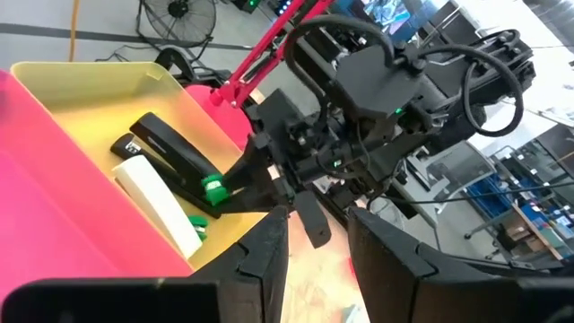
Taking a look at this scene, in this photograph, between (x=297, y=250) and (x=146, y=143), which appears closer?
(x=146, y=143)

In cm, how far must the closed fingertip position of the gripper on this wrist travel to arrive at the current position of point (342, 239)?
49.8

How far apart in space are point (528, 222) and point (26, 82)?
17.424 feet

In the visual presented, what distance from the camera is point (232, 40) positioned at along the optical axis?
10.821 ft

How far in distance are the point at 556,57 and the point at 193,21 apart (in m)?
4.225

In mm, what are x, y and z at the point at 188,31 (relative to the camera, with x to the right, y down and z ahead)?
(-793, -1051, 2283)

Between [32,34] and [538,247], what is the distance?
217.35 inches

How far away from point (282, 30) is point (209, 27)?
2097mm

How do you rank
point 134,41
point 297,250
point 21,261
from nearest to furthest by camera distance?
point 21,261 → point 297,250 → point 134,41

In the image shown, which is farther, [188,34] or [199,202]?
[188,34]

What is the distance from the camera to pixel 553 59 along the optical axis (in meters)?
3.552

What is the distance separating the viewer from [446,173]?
2.890m

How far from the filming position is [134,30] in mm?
2261

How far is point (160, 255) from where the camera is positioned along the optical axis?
0.809 ft

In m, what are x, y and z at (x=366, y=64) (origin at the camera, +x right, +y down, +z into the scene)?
(0.063, -0.082, 0.236)

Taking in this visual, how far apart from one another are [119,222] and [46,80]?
16.7 cm

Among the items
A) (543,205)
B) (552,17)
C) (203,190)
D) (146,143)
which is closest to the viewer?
(146,143)

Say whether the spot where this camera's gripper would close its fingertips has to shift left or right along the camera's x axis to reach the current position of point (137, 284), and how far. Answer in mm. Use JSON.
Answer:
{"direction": "left", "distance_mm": 29}

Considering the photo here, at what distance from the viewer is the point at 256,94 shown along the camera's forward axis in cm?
72.4

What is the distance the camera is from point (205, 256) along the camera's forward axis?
0.340 meters

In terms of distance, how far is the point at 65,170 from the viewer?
9.98 inches

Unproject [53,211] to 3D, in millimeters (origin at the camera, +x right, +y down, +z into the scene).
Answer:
(-215, 42, 263)

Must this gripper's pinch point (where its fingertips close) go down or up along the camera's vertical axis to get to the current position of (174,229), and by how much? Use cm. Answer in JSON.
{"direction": "down", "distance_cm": 4.4}

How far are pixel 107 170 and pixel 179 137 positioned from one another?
0.087 m

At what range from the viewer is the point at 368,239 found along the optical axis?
3.33 inches

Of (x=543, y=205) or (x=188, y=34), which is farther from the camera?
(x=543, y=205)

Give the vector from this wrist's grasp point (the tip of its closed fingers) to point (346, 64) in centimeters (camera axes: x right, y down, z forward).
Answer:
(3.7, -10.1, 12.6)
